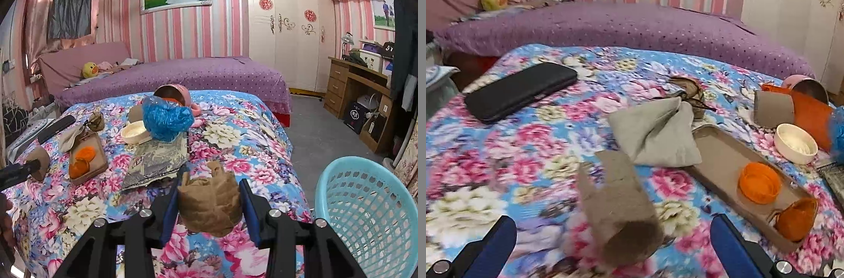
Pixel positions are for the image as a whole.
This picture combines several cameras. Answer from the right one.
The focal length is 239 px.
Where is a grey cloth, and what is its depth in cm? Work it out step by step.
Pixel: (654, 130)
Endpoints: (616, 142), (692, 129)
Apparent span = √((692 - 616)² + (142 - 129)²) = 77 px
Real span ≈ 6.9 cm
Distance = focal length × real span / apparent span = 239 × 6.9 / 77 = 21.4 cm
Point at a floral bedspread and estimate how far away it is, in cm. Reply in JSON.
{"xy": [432, 198], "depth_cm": 14.9}
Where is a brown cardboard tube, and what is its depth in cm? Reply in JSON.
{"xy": [620, 215], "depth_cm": 10.3}
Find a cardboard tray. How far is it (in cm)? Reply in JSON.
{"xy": [724, 153], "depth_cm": 21.5}
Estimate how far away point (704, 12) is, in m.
2.299
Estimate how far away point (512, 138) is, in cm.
21.8
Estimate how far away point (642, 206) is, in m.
0.108
